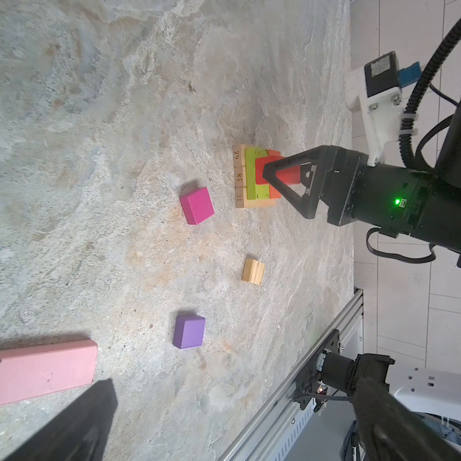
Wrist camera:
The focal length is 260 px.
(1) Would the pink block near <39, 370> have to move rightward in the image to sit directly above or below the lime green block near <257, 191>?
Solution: Yes
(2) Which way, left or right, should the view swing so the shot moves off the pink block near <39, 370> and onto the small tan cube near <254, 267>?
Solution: Right
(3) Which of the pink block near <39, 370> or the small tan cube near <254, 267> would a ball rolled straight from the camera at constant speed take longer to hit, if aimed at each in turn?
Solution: The small tan cube
